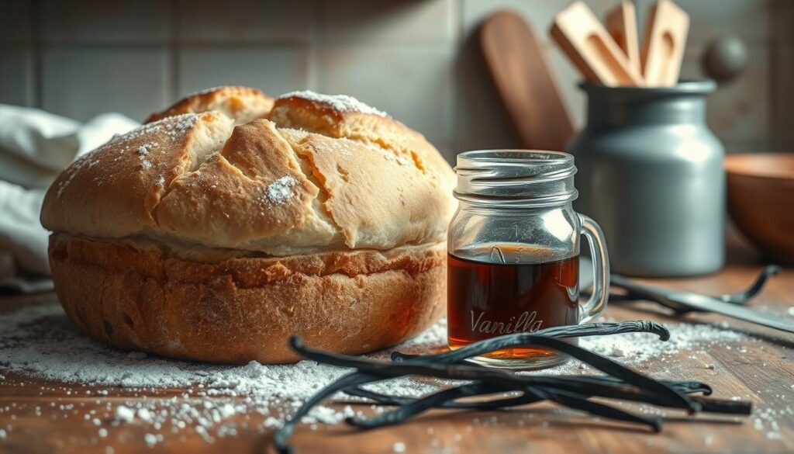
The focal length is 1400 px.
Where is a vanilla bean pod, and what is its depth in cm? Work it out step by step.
Location: (497, 373)
Edges: (294, 348), (697, 404)
Apparent span = sqrt((697 - 294)^2 + (404 - 348)^2) = 407 px
Actual span ≈ 16.0 cm
Distance from the camera = focal length * actual span / apparent span = 1400 * 16.0 / 407 = 55.0 cm
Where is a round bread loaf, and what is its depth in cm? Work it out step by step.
Location: (254, 230)
Edges: (51, 242), (451, 214)
Apparent span = sqrt((451 - 51)^2 + (242 - 214)^2) = 401 px
Actual span ≈ 17.4 cm
Distance from the camera = focal length * actual span / apparent span = 1400 * 17.4 / 401 = 60.7 cm
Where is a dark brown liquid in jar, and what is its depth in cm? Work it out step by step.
Location: (509, 295)
Edges: (447, 301), (577, 289)
Apparent span = sqrt((577 - 447)^2 + (301 - 289)^2) = 131 px
Actual span ≈ 5.7 cm
Distance from the camera = focal length * actual span / apparent span = 1400 * 5.7 / 131 = 60.9 cm
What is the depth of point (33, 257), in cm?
77.7
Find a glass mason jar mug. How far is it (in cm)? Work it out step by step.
Location: (519, 253)
Edges: (519, 151), (519, 367)
Apparent span = 367 - 151 = 216 px
Actual span ≈ 9.5 cm
Distance from the camera = focal length * actual span / apparent span = 1400 * 9.5 / 216 = 61.6 cm
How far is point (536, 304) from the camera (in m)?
0.611
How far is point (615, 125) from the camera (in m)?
0.813
